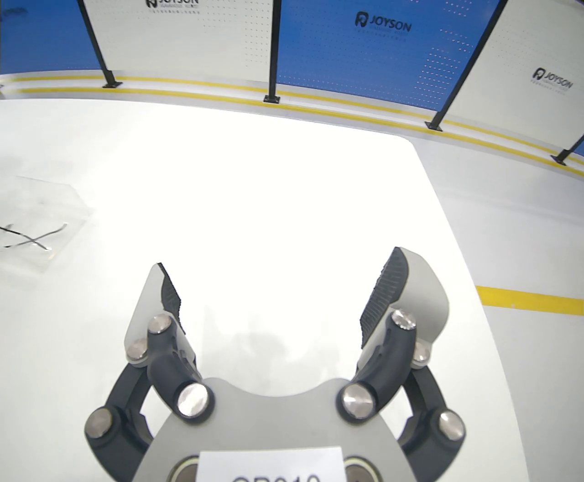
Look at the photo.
Question: Could you work out the distance between the point at (337, 133) and the point at (58, 283), in inches?
Answer: 18.7 in

Question: i need the depth for the point at (82, 84)
I need it in inches.
Answer: 66.1 in

Question: Range to the point at (350, 356), in inches?
Answer: 7.9 in

Question: Tell me the distance from the camera to the point at (58, 283). I need it in inches.
Answer: 8.3 in

Question: Camera distance of the point at (497, 88), in inches?
Answer: 63.1 in

